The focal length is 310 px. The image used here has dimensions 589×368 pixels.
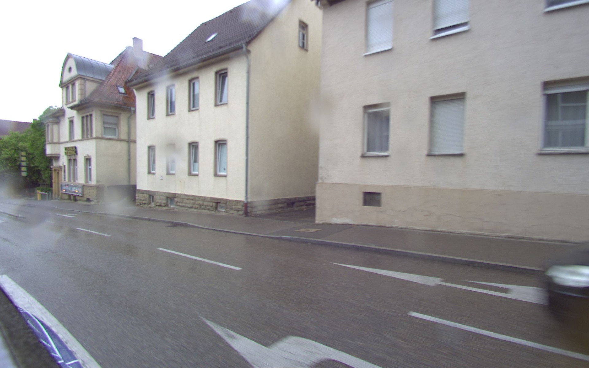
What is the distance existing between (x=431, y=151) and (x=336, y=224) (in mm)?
3526

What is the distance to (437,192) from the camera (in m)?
7.94

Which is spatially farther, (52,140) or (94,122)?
(52,140)

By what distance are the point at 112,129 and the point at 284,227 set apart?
2065cm

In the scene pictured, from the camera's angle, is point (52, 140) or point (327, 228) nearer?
point (327, 228)

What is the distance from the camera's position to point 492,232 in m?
7.20

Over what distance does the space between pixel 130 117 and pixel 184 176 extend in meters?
12.8

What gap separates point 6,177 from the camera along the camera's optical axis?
43.7 m

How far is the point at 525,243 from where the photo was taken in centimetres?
679

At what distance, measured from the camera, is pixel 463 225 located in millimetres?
7611

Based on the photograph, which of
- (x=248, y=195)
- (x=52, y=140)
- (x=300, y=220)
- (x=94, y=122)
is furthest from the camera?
(x=52, y=140)

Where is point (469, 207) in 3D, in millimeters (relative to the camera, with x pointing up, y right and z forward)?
(-582, 4392, 7503)

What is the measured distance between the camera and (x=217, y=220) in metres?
11.9

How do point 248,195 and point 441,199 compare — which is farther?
point 248,195

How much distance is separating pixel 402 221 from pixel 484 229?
1932mm

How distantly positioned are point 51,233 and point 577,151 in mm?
14512

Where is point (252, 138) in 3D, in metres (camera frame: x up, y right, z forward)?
(1.76, -1.54, 12.49)

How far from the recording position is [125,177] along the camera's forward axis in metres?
24.7

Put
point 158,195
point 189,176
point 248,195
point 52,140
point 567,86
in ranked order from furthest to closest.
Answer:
1. point 52,140
2. point 158,195
3. point 189,176
4. point 248,195
5. point 567,86

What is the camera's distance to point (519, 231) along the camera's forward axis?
6893 millimetres

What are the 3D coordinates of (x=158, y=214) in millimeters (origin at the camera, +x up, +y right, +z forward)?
(-1497, -6441, 14975)

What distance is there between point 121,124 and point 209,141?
1435 cm

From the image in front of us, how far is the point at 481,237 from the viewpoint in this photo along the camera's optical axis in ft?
23.8
